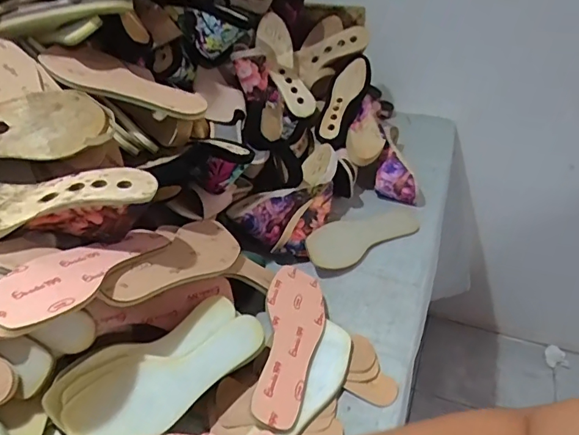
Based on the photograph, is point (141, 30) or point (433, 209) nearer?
point (141, 30)

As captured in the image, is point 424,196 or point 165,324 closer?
point 165,324

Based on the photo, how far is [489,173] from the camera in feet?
4.350

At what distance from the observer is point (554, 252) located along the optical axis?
1.560 meters

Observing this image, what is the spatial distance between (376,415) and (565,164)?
0.942 m

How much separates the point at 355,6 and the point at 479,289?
106.3cm

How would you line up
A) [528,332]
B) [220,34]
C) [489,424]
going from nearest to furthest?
[489,424], [220,34], [528,332]

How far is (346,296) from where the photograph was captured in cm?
74.6

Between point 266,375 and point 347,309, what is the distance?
182mm

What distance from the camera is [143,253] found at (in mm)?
566

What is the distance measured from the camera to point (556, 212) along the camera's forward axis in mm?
1423

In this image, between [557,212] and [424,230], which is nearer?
[424,230]

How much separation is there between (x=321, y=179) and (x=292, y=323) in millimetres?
279

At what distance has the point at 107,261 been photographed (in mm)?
532

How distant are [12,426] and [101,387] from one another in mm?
105

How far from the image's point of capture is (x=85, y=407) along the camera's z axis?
0.504 metres

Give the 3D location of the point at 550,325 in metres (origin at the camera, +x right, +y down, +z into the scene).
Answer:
(0.970, 0.401, 1.753)

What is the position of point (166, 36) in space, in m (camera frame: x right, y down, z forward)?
(-0.201, -0.295, 0.770)

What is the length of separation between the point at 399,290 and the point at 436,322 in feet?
3.203

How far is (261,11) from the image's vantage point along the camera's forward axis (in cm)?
107.9

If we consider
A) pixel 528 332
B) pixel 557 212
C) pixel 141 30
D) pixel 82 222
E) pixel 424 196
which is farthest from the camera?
pixel 528 332

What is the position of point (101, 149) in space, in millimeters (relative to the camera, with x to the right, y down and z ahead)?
(-230, -83, 577)

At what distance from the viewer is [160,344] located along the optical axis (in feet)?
1.873
